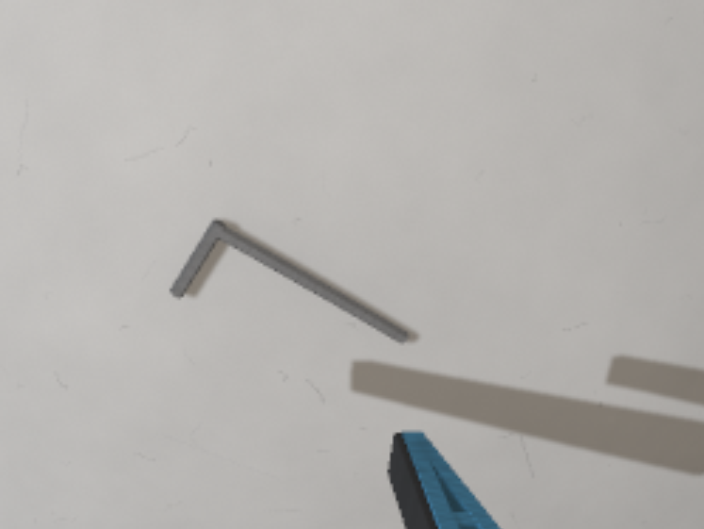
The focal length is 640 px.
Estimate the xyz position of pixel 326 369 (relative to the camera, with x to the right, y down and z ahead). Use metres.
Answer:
(-0.008, 0.035, 0.213)

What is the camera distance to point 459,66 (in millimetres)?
179

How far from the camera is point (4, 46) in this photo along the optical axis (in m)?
0.156

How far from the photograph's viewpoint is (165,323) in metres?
0.198

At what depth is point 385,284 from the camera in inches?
8.00

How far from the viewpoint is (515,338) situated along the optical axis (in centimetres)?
21.9

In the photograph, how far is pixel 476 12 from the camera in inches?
6.83

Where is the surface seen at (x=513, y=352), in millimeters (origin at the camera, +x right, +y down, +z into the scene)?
(58, 30, 221)

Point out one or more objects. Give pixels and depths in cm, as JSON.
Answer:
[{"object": "hex key", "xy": [284, 270], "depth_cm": 19.2}]

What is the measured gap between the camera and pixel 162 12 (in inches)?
6.33

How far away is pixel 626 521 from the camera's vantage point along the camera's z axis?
0.271 metres
